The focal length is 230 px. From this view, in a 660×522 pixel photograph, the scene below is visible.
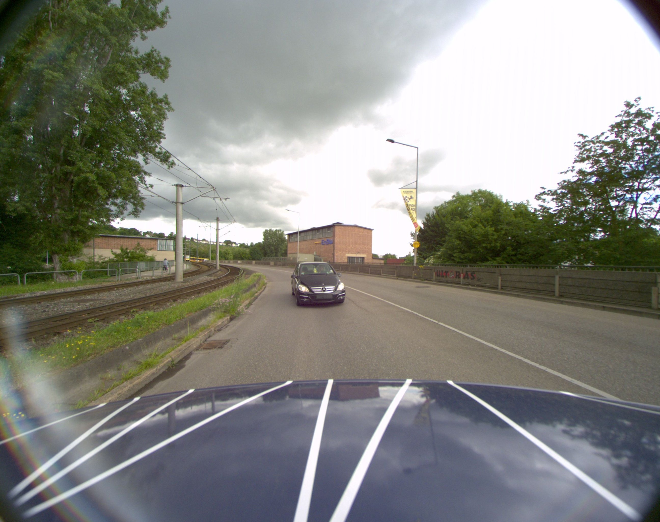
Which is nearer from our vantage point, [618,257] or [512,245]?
[618,257]

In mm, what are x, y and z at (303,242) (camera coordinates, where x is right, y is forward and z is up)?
(-7195, 59012, 5284)

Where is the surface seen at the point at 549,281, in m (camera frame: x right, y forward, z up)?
(7.51, 7.98, -0.61)

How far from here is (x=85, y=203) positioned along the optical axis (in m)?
15.4

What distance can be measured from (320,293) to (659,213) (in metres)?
16.8

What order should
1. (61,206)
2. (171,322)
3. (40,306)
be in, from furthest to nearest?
(61,206) → (40,306) → (171,322)

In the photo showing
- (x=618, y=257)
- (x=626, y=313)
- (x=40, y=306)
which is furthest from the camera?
(x=618, y=257)

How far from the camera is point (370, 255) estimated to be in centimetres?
5333

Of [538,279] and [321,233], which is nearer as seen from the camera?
[538,279]

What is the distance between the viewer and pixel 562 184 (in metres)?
12.1

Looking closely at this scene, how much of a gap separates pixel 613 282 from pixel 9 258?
30374mm

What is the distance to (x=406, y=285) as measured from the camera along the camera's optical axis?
14.5 meters

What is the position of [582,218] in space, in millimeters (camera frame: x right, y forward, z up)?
(13847, 12793, 2461)

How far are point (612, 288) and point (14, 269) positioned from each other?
30.1 m

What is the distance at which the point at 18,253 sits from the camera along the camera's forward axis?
15.9 metres

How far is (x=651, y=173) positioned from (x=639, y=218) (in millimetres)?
2521

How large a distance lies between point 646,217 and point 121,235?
63.1 meters

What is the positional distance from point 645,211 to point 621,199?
945 millimetres

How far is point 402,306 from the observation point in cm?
822

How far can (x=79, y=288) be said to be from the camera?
12889 mm

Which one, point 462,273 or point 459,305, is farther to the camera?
point 462,273

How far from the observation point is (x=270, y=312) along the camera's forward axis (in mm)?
8094

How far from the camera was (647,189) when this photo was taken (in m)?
11.0
